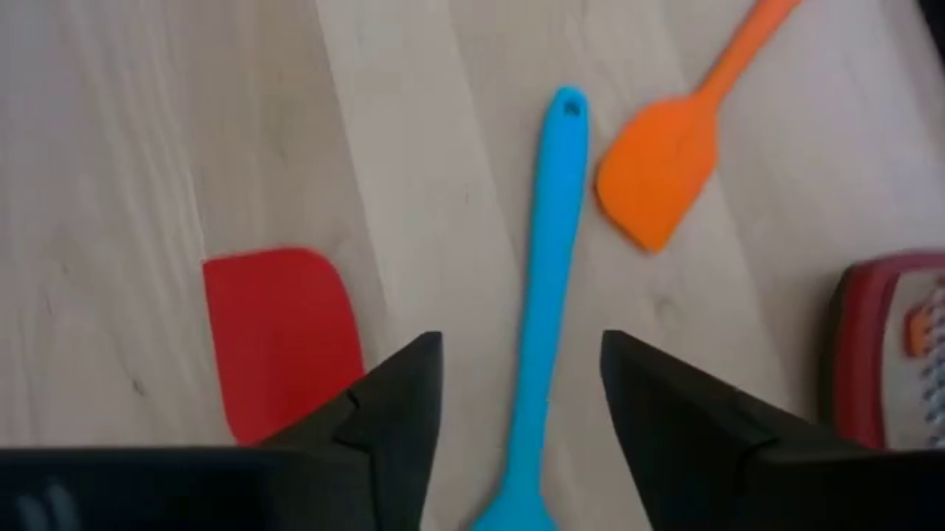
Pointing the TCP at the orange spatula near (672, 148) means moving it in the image up.
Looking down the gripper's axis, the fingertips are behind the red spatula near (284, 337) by twenty-seven millimetres.
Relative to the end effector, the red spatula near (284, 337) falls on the left.
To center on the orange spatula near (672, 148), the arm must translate right.
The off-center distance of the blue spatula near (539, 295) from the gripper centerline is eleven millimetres right.
